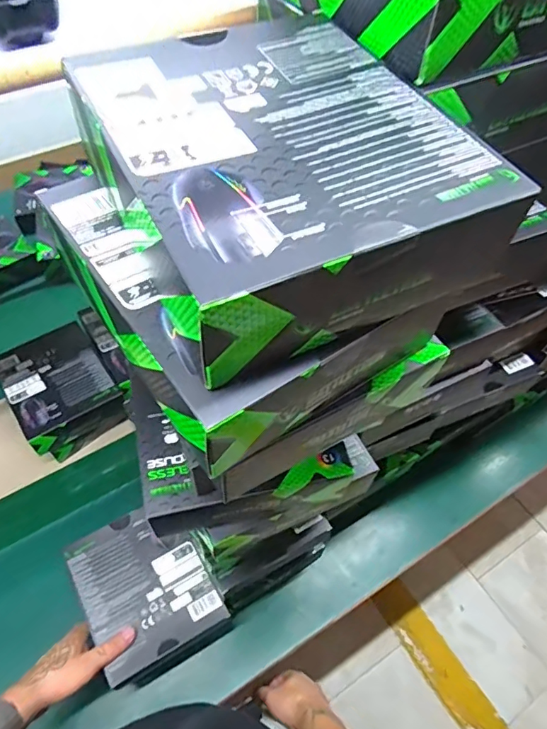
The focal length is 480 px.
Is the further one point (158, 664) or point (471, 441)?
point (471, 441)

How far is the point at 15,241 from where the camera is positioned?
39.19 inches

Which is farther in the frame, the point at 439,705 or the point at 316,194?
the point at 439,705

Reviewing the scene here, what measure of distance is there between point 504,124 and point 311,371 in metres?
0.204

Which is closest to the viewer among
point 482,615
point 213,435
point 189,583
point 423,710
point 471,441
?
point 213,435

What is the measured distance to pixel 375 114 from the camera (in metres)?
0.242

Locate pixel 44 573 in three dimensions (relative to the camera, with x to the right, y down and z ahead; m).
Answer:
(-0.340, 0.311, 0.687)

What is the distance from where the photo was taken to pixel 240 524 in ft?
1.238

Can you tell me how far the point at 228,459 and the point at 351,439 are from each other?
0.219 metres

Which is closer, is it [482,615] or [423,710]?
[423,710]

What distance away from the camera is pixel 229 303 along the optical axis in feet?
0.563

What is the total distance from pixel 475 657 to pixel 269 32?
153.1cm

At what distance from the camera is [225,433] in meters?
0.210

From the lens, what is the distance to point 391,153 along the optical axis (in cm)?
22.6

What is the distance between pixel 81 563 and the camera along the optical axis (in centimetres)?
59.9

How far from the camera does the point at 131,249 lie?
0.256 m

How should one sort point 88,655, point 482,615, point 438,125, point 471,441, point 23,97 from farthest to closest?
point 482,615 → point 471,441 → point 88,655 → point 23,97 → point 438,125

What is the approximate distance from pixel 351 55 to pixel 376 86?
0.035 meters

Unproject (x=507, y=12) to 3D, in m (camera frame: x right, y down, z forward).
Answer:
(0.115, -0.173, 0.253)

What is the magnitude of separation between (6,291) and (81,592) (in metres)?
0.662

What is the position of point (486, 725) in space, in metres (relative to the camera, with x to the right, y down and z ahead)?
(0.534, 0.906, 1.170)

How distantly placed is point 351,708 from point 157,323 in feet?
4.268

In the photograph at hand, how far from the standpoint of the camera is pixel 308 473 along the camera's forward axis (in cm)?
35.6
